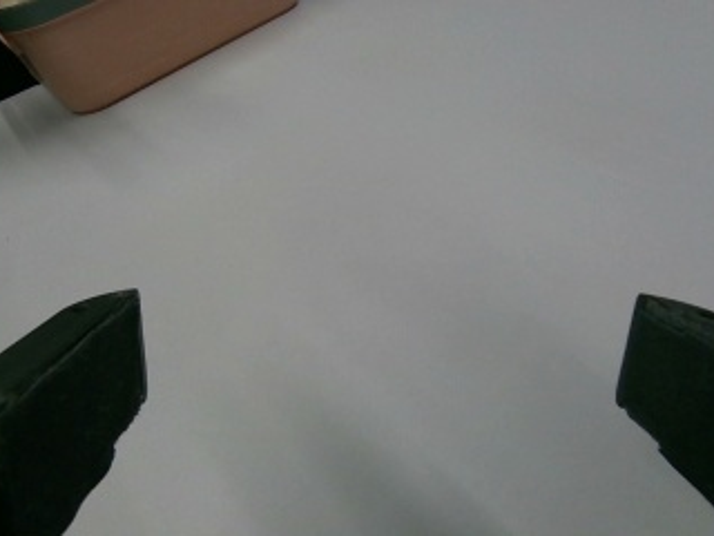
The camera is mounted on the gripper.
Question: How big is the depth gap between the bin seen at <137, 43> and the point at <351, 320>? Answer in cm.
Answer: 19.0 centimetres

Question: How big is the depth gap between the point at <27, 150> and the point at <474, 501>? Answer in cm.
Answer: 23.6 centimetres

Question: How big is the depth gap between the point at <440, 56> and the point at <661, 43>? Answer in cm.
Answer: 4.5 centimetres

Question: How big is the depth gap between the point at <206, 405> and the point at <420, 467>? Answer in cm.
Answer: 3.1 centimetres

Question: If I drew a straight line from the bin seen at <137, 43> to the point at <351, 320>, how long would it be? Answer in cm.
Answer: 33.3 centimetres

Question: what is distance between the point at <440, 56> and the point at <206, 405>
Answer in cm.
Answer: 27.8 centimetres

